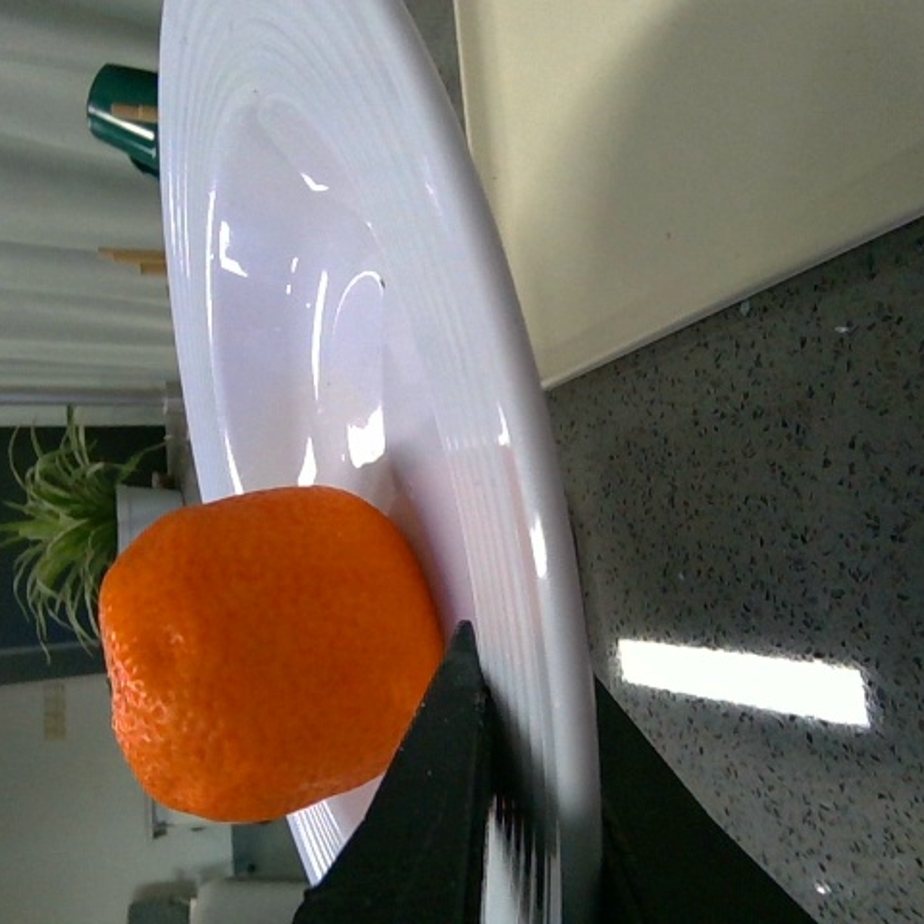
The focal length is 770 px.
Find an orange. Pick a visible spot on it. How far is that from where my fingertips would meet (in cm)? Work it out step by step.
Where the fingertips would meet: at (483, 643), depth ≈ 10.0 cm
Orange: at (274, 636), depth ≈ 13.3 cm
Forward = object depth - fingertip depth = 13.3 - 10.0 = 3.3 cm
Right of the fingertips ≈ -3.4 cm
Down from the fingertips ≈ 0.6 cm
Total distance = √(forward² + right² + down²) = √(3.3² + (-3.4)² + 0.6²) = 4.8 cm
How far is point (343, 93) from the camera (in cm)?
8.7
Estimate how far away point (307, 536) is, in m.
0.145
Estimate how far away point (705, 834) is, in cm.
6.6
